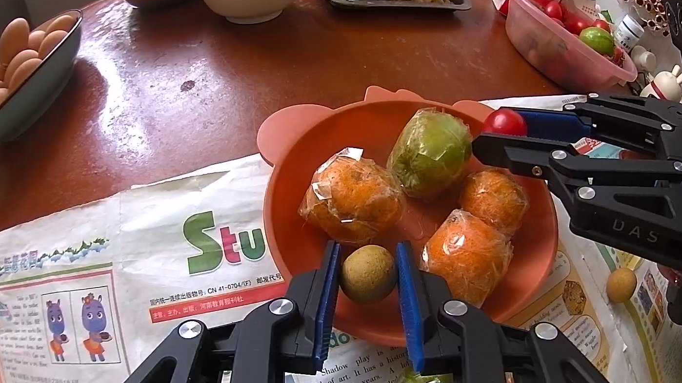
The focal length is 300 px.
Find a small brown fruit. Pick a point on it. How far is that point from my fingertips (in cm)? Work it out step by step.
Where the fingertips would meet: pixel (366, 258), depth ≈ 13.1 cm
Small brown fruit: pixel (368, 274), depth ≈ 10.6 cm
Forward = object depth − fingertip depth = 10.6 − 13.1 = -2.5 cm
Right of the fingertips ≈ 0.1 cm
Down from the fingertips ≈ 0.0 cm
Distance = √(forward² + right² + down²) = √((-2.5)² + 0.1² + 0.0²) = 2.5 cm
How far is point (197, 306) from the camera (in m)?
0.114
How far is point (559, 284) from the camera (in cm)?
15.3
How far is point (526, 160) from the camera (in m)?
0.124
